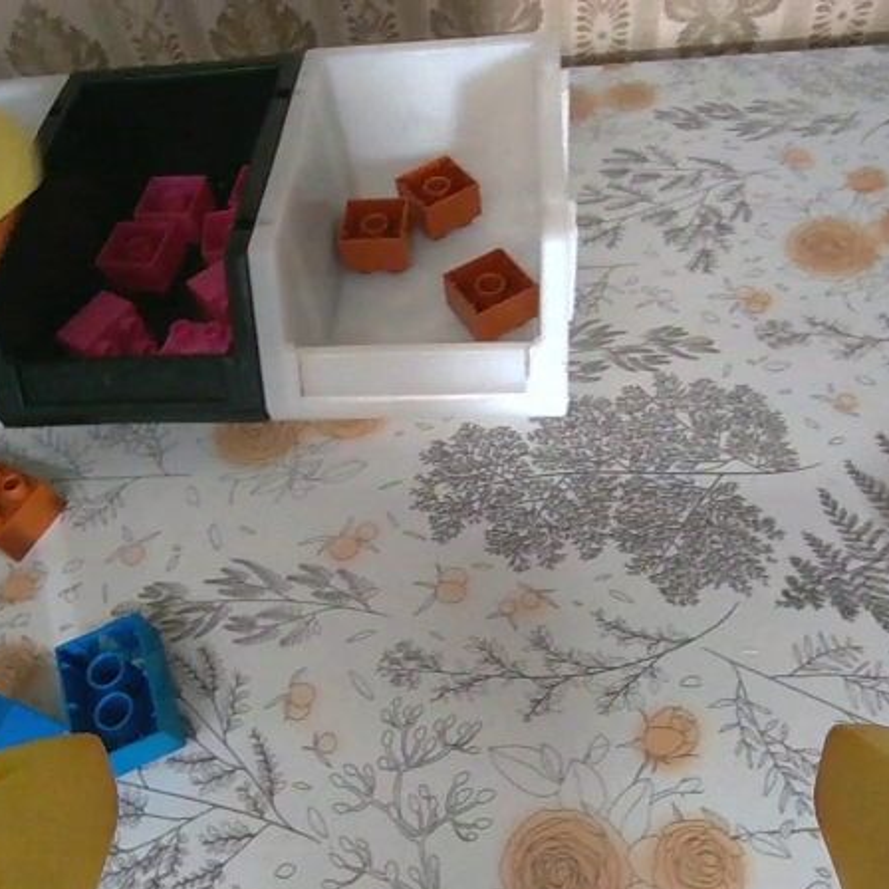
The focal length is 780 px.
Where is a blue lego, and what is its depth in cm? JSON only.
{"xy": [114, 669], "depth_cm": 27.9}
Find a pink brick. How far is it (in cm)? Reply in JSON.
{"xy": [169, 197], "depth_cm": 40.6}
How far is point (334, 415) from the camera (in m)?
0.313
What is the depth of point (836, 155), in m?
0.405
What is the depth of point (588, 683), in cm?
27.1
